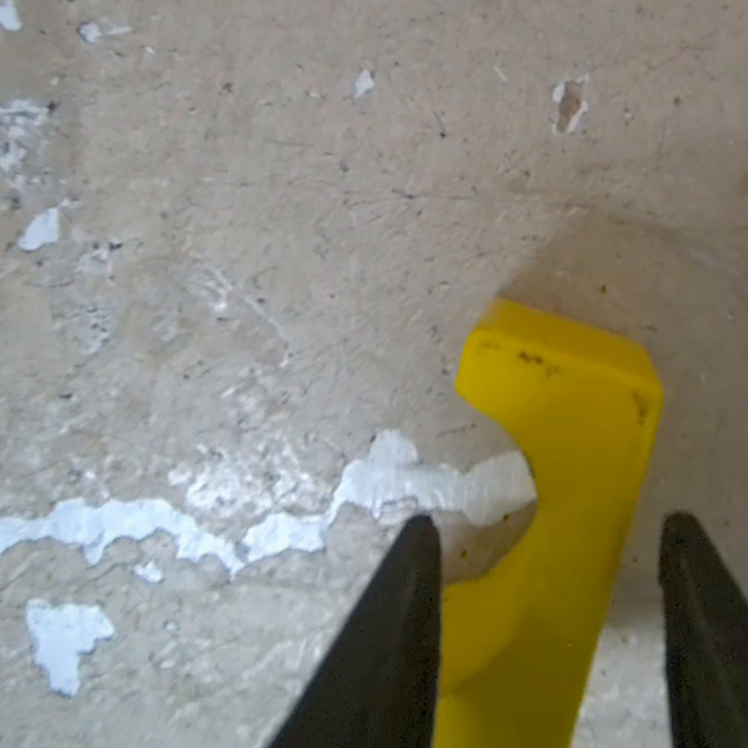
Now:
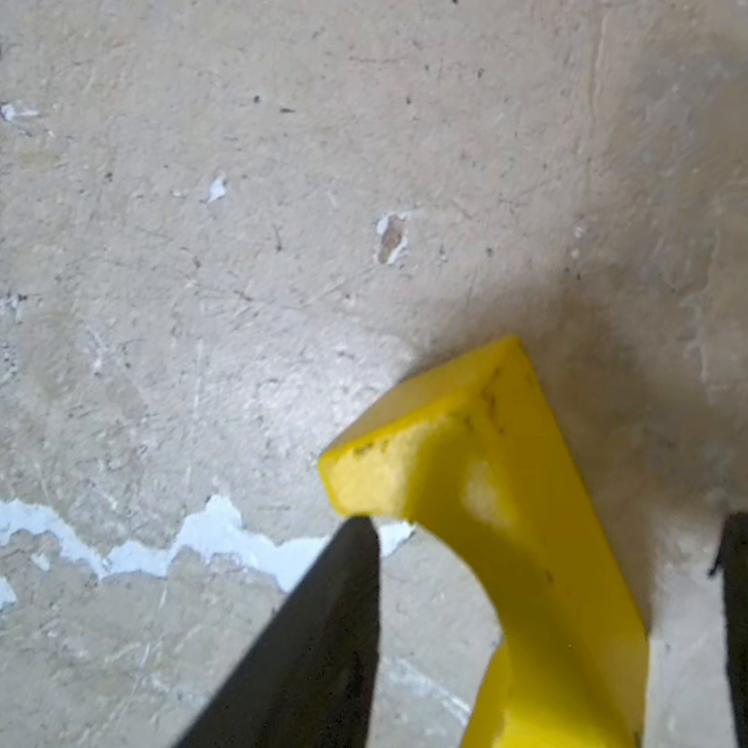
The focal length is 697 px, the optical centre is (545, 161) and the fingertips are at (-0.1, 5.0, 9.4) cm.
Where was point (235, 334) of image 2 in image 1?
[395, 239]
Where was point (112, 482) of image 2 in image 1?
[246, 447]
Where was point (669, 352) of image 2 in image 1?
out of view
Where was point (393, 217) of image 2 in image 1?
[569, 83]
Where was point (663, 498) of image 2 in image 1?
out of view
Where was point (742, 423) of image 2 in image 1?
out of view
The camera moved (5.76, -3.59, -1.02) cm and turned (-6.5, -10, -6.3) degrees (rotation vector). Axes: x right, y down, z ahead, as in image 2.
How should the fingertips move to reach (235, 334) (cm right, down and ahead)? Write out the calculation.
In image 1: (395, 239)
Lens distortion: small
Corrected for the turn = (395, 239) rotated by (6.5, 10, 6.3) degrees = (516, 149)
Parallax in x = 516 − 235 = 281 px
Pixels from centre = 516 − 545 = -29 px
Depth = (focal length × move right − pixels from centre × move ahead) ÷ parallax = (697 × 5.76 − (-29) × (-1.02)) ÷ 281 = (4014.72 − 29.58) ÷ 281 = 3985.14 ÷ 281 = 14.2 cm
Right of the camera ≈ -6.3 cm
Down from the camera ≈ 3.3 cm
From the fingertips = (right, down, depth) − fingertips = (-6.3, 3.3, 14.2) − (-0.1, 5.0, 9.4) = (-6.2, -1.7, 4.8) cm
Would the fingertips close on that exact spot? no
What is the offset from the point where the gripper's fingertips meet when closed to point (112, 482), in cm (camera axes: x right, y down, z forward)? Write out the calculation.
In image 1: (246, 447)
Lens distortion: small
Corrected for the turn = (246, 447) rotated by (6.5, 10, 6.3) degrees = (367, 320)
Parallax in x = 367 − 112 = 255 px
Pixels from centre = 367 − 545 = -178 px
Depth = (focal length × move right − pixels from centre × move ahead) ÷ parallax = (697 × 5.76 − (-178) × (-1.02)) ÷ 255 = (4014.72 − 181.56) ÷ 255 = 3833.16 ÷ 255 = 15.0 cm
Right of the camera ≈ -9.4 cm
Down from the camera ≈ 6.5 cm
From the fingertips = (right, down, depth) − fingertips = (-9.4, 6.5, 15.0) − (-0.1, 5.0, 9.4) = (-9.3, 1.5, 5.6) cm
Would the fingertips close on that exact spot? no
